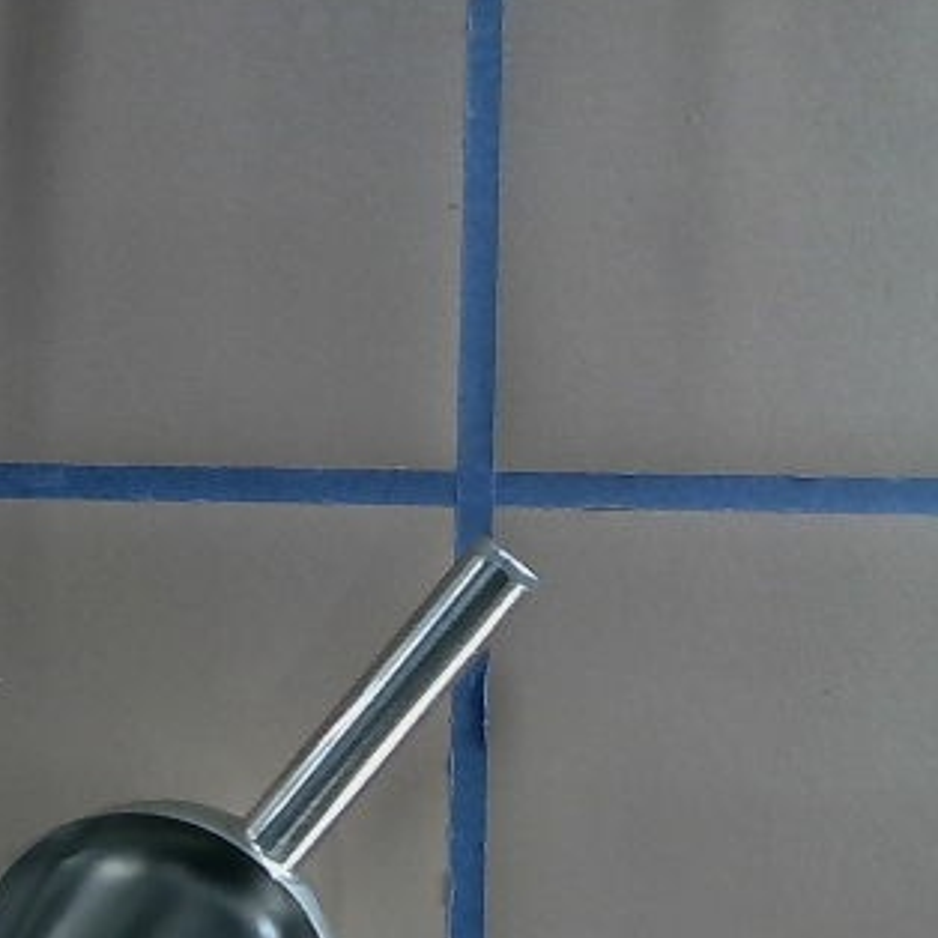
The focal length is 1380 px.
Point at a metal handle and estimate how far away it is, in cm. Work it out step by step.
Location: (485, 586)
Opposite edges: (260, 852), (511, 555)
Size in pixels = √((511 - 260)² + (852 - 555)²) = 389 px
Real size ≈ 9.5 cm
Depth = focal length × real size / size in pixels = 1380 × 9.5 / 389 = 33.7 cm
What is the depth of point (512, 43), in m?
0.392
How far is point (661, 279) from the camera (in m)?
0.386
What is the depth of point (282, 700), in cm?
38.7
